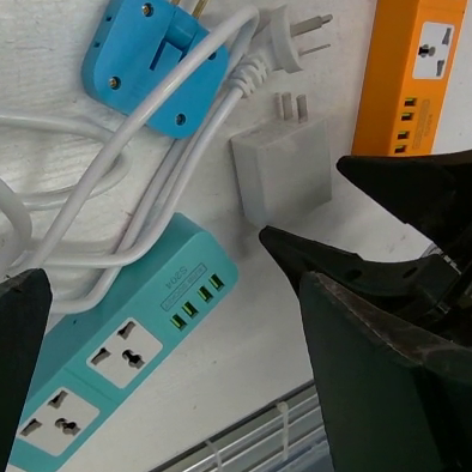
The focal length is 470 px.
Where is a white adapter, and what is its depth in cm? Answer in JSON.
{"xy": [283, 162], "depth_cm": 27.1}
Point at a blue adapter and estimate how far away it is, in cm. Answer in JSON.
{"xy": [144, 36], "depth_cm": 21.5}
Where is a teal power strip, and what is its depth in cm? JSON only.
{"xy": [98, 354], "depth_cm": 25.2}
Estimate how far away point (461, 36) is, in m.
0.360
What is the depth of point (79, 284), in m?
0.260
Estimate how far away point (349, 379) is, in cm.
10.4
